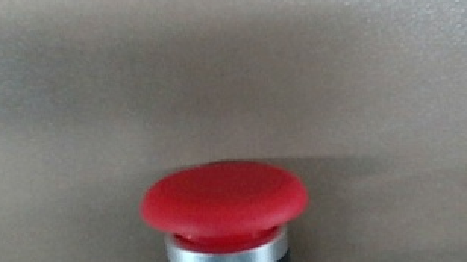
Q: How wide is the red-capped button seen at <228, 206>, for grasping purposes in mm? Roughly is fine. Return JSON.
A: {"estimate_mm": 37}
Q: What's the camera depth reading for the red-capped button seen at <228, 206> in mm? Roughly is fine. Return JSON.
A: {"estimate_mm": 132}
